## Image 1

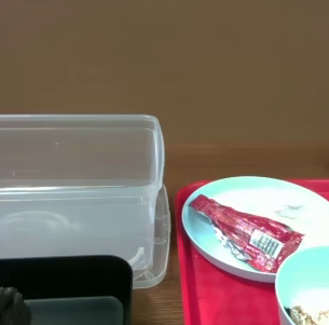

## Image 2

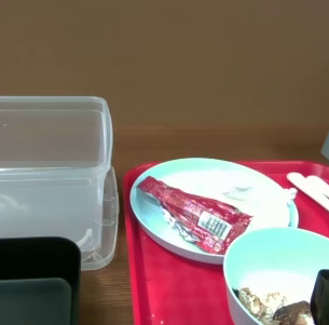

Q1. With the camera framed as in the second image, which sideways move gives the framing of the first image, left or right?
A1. Left.

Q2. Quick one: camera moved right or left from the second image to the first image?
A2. Left.

